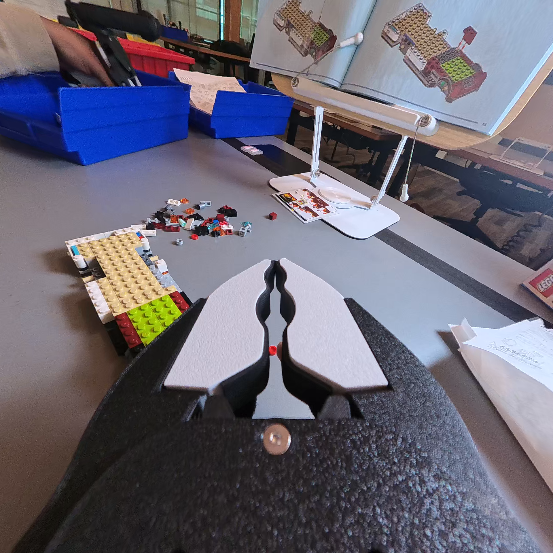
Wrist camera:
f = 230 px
Q1. how far away is the spot at (86, 43) from the camera in this shot
(in centimeters)
A1. 38.5 centimeters.

Q2. am i right that the spot at (527, 514) is further from camera than the spot at (94, 100)
True or false?
A2. False.

Q3. Please estimate how far the spot at (94, 100) lies from the spot at (86, 43). (in centimeters)
A3. 14.8 centimeters.

Q4. Give me the range from the camera to the spot at (550, 425). (in centimeters)
A4. 16.0 centimeters.

Q5. How far does the camera sit from the spot at (519, 374) in centimeters?
A5. 17.1 centimeters.

